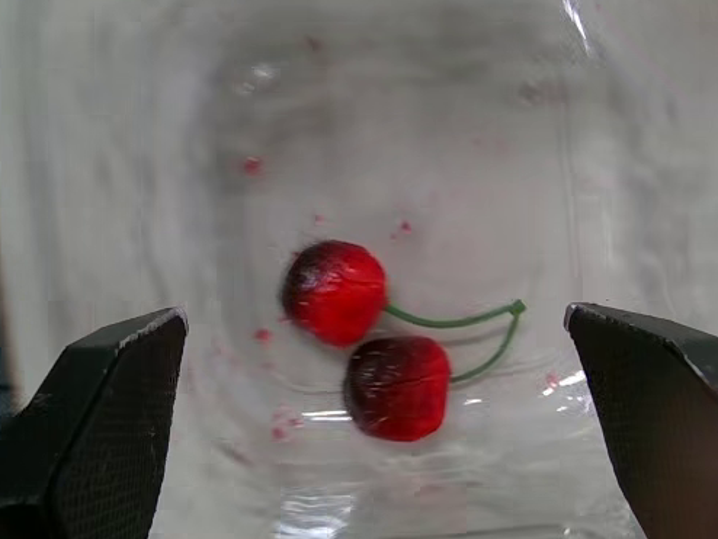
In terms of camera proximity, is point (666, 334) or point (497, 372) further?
point (497, 372)

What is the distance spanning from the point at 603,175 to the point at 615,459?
108 millimetres

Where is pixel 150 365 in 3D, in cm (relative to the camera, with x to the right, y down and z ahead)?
(-3.0, 1.4, 8.1)

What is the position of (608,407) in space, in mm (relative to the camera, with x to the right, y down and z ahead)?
(39, 22, 91)

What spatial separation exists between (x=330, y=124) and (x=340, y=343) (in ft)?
0.221

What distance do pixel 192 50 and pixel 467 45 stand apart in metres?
0.083

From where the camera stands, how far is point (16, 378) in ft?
0.586

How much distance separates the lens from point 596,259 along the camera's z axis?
17.6 cm

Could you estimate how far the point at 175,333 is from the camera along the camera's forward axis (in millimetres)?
95

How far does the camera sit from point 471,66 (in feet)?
0.568

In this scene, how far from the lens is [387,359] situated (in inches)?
6.91

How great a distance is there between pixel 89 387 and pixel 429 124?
135 millimetres

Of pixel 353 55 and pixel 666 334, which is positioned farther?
pixel 353 55

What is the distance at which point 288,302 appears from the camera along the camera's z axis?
0.575 feet

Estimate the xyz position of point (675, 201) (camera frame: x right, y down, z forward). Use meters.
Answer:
(0.093, -0.020, 0.173)

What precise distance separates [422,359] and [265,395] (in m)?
0.050

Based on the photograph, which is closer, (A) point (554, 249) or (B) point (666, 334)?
(B) point (666, 334)

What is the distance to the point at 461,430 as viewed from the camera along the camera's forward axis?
0.179 m

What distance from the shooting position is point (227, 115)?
0.173 meters

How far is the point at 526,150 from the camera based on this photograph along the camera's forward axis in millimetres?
175

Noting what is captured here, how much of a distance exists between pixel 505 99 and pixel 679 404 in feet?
0.399
